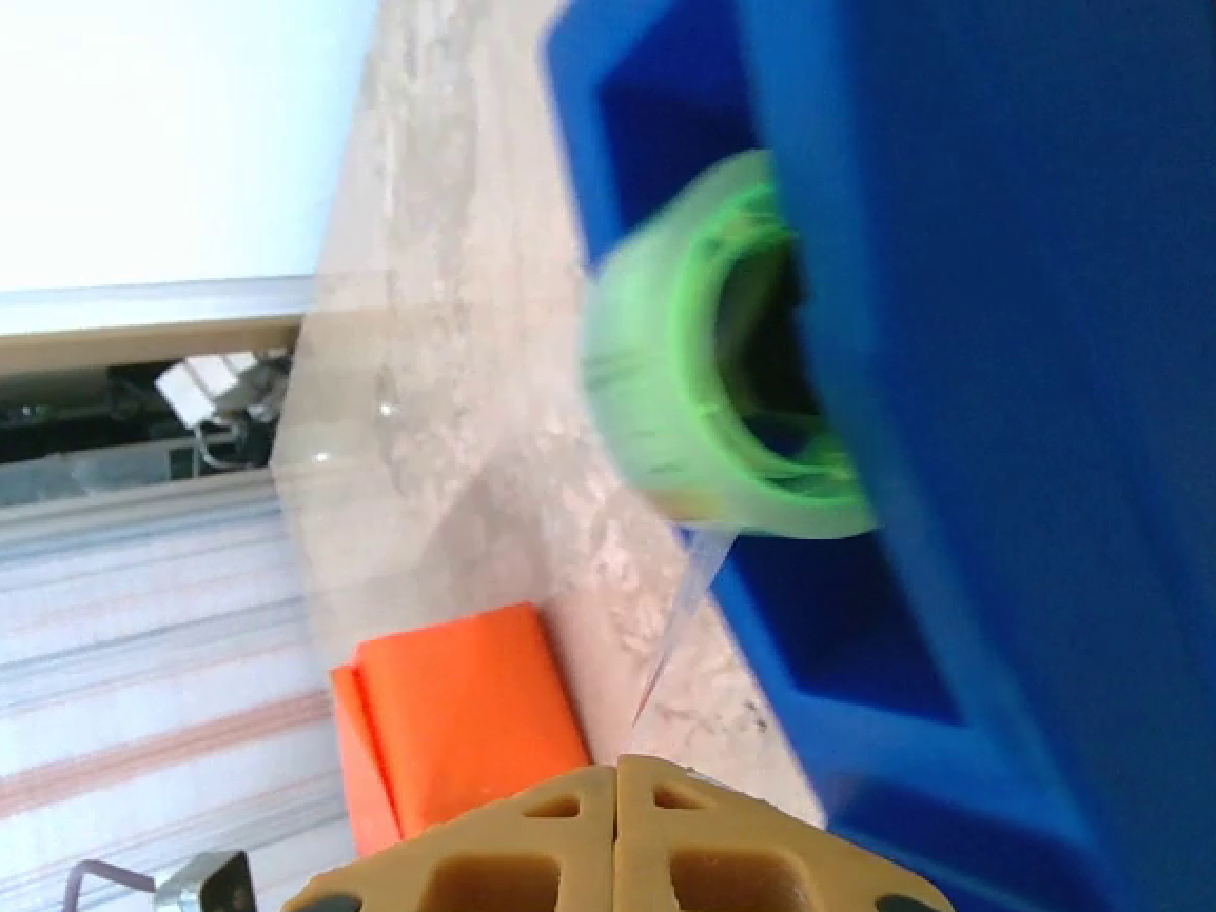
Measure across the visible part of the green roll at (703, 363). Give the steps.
True size ~ 3.7 cm
Edge pixels: (661, 212), (752, 534)
Apparent size = sqrt((752 - 661)**2 + (534 - 212)**2) = 335 px
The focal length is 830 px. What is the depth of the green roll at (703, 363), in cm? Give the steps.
Distance = focal length * true size / apparent size = 830 * 3.7 / 335 = 9.2 cm
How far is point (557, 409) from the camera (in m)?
0.287
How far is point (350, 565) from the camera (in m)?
0.632
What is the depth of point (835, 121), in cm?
7.6
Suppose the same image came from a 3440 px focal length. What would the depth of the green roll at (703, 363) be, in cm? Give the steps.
Distance = focal length * true size / apparent size = 3440 * 3.7 / 335 = 38.0 cm
